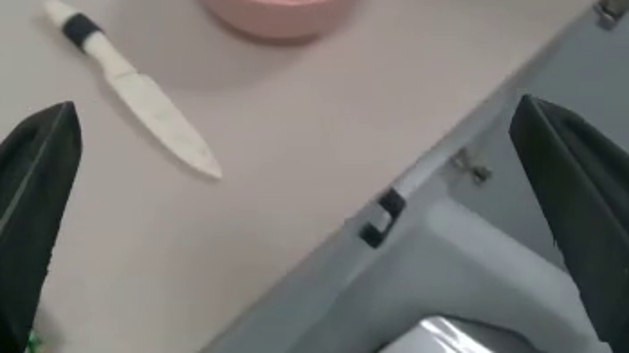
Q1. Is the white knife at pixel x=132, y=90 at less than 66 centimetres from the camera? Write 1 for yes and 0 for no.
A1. 1

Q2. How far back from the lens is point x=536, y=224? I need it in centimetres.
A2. The depth is 110.0 centimetres.

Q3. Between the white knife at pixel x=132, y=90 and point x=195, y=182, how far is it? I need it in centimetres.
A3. Straight line: 8.4 centimetres.

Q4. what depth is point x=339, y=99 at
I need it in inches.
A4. That's 16.9 inches.

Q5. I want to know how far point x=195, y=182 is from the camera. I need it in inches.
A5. 15.0 inches.

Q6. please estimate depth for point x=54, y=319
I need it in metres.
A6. Its depth is about 0.324 metres.

